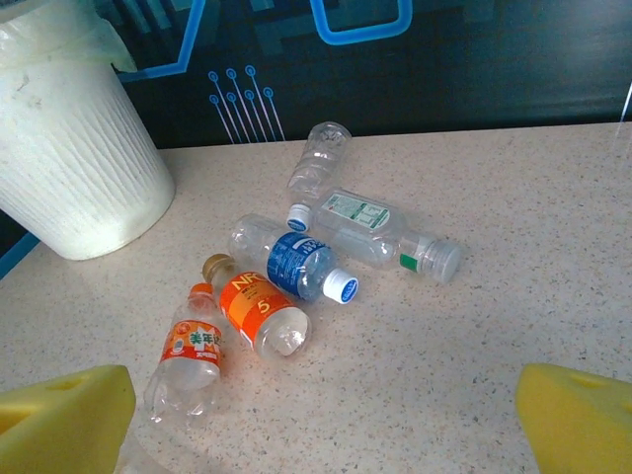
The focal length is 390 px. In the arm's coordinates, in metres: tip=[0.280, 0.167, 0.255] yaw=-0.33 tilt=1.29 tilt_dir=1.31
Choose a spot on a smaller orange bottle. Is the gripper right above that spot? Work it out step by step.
Smaller orange bottle: at (275, 328)
Where the gripper would land: below the picture
Offset right in the picture ≈ -0.089 m
Offset up in the picture ≈ 0.151 m
Picture right, in the arm's axes = (cos(yaw), sin(yaw)) = (cos(-0.33), sin(-0.33)) = (0.946, -0.324)
Picture up, in the arm's axes = (-sin(yaw), cos(yaw)) = (0.324, 0.946)
Move = offset right * picture right + offset up * picture up = -0.089 * (0.946, -0.324) + 0.151 * (0.324, 0.946) = (-0.035, 0.172) m
Target = tip + move = (0.280, 0.167) + (-0.035, 0.172) = (0.245, 0.339) m
Distance to move = sqrt((-0.035)^2 + 0.172^2) = 0.176 m
Lined up (within 0.02 m)? 0.176 >= 0.02, so no
